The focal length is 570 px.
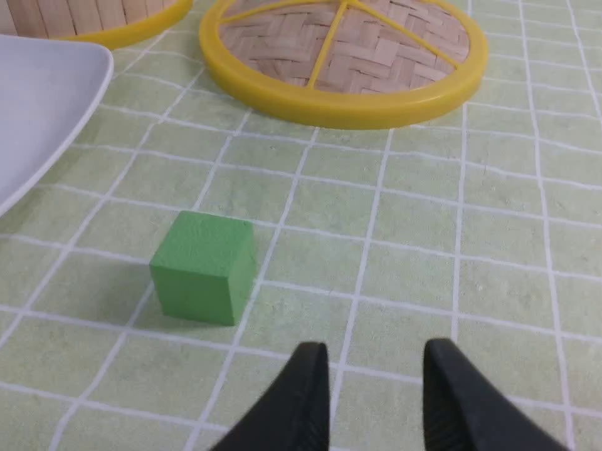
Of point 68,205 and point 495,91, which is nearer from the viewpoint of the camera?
point 68,205

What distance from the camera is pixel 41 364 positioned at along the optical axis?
9.67 inches

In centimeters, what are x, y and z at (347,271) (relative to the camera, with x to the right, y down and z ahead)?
(2.3, 2.3, 28.4)

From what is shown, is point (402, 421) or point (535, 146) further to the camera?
point (535, 146)

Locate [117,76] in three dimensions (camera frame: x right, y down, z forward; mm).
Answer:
(-129, -106, 419)

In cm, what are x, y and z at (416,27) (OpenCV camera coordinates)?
(8.9, -15.2, 43.4)

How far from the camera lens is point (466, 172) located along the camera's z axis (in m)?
0.345

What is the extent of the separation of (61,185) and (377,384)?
209 mm

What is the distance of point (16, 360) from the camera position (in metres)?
0.247

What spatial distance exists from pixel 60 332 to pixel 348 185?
0.168 metres

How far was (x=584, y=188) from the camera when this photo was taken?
1.101 ft

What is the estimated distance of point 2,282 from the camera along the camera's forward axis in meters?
0.278

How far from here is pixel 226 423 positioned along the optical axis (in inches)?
8.88

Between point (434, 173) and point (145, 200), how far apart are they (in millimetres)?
169

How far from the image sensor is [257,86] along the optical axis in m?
0.385

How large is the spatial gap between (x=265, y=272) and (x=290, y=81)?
0.159 metres

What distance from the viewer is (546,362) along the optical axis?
0.804ft

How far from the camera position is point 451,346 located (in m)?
0.106

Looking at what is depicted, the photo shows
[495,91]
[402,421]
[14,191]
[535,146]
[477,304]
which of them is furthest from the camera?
[495,91]

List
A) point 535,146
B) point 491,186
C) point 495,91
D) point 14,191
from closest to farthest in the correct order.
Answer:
point 14,191 → point 491,186 → point 535,146 → point 495,91

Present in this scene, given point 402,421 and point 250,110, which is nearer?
point 402,421

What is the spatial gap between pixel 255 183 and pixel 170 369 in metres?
0.127

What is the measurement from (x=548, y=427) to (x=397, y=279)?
0.095 meters
